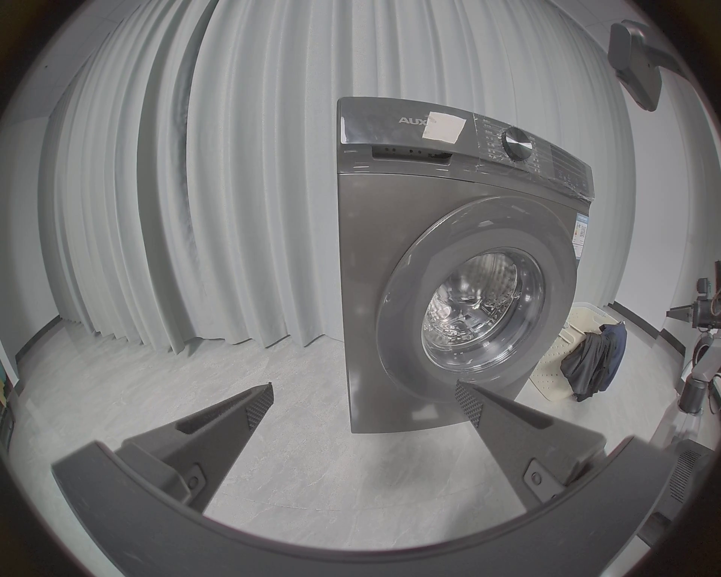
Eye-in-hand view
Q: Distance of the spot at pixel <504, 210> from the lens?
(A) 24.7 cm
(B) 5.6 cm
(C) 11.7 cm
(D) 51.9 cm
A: (A)
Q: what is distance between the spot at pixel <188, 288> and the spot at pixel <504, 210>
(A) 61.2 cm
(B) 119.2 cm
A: (B)
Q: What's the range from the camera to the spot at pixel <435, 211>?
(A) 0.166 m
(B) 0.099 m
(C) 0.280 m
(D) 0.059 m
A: (C)
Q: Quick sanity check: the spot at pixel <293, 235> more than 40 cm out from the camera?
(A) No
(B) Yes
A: (B)
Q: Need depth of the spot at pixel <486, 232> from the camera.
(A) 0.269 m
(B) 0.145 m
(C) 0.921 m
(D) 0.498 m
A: (A)
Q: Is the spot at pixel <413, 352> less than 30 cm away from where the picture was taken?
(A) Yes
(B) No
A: (B)
